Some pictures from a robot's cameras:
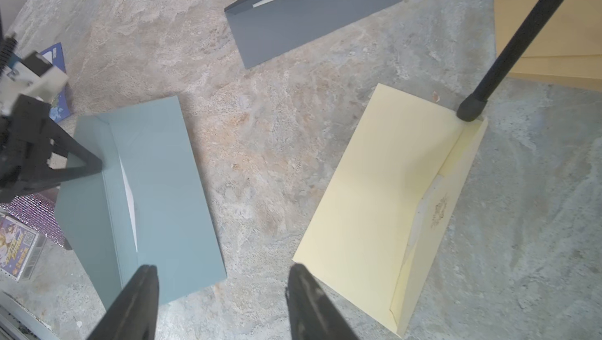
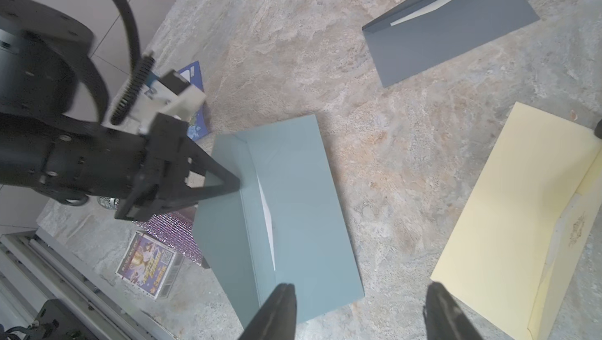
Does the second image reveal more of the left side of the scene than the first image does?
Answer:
yes
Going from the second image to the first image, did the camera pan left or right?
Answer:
right
